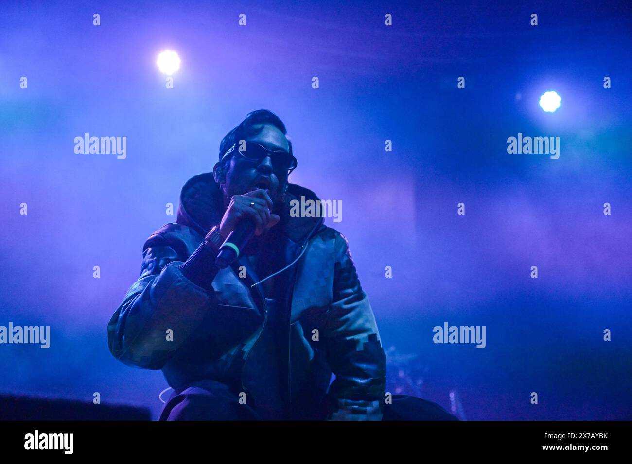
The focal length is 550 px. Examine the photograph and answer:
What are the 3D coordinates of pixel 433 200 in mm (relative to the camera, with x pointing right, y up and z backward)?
(656, 177, -3080)

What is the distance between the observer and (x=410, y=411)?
3.02 meters

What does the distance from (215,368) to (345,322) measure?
0.73m

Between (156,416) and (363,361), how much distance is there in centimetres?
115

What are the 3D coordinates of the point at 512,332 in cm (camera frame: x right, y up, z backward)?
(109, -56, -307)

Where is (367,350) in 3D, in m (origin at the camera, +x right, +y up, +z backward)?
(0.28, -0.64, -2.99)

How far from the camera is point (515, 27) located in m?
3.14

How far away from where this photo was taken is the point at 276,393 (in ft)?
9.65

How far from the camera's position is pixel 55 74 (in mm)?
3055

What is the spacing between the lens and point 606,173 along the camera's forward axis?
313 cm

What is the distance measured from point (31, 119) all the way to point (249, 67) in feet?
4.05

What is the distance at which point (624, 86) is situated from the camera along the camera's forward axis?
3.16 m

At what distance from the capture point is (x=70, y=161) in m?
3.04

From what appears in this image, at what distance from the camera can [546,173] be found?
3.11 m

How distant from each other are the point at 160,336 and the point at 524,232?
6.74 feet

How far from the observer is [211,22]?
308 centimetres

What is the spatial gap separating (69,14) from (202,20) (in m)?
0.74

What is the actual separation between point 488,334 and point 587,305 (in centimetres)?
58
